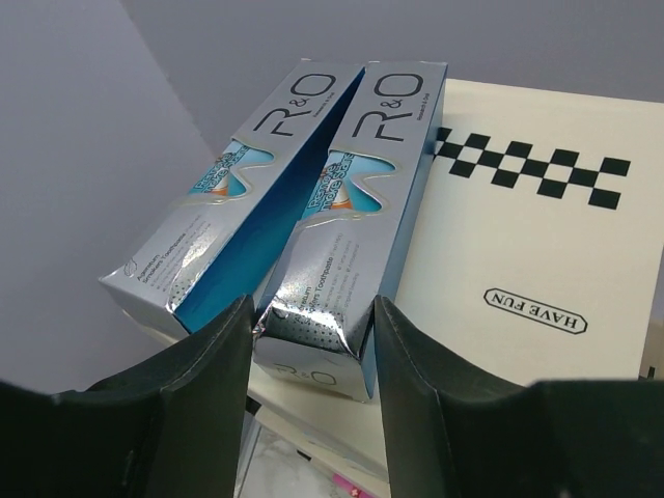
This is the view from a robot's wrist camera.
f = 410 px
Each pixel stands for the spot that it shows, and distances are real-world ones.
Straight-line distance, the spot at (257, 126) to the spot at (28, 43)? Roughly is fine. Close to 21 centimetres.
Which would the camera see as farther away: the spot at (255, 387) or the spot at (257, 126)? The spot at (257, 126).
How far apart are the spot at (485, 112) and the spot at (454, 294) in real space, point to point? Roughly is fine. I'd say 13 centimetres.
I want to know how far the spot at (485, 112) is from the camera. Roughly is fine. Looks like 26 centimetres.
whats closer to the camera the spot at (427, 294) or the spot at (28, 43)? The spot at (427, 294), by the look of it.
